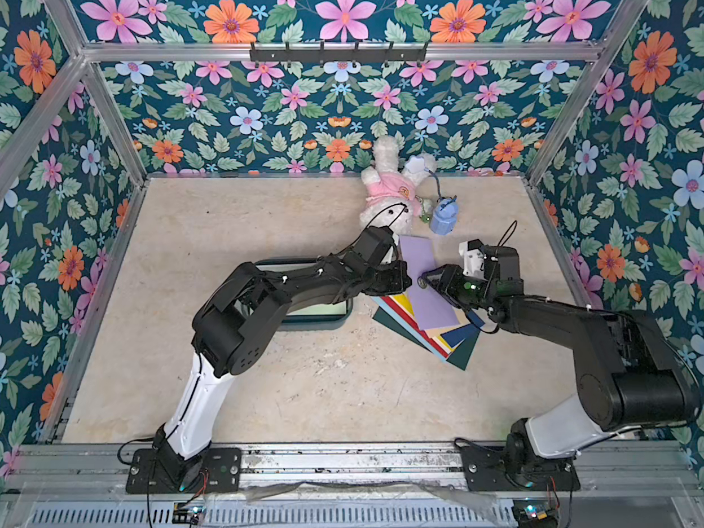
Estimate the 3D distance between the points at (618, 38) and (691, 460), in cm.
84.9
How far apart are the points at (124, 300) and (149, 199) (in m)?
0.317
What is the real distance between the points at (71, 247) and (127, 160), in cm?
33.0
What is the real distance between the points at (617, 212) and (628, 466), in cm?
51.5
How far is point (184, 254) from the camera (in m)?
1.062
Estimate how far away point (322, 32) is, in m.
0.928
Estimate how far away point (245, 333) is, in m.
0.538
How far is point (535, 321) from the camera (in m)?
0.636
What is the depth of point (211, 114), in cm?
110.0
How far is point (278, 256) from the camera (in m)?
1.060
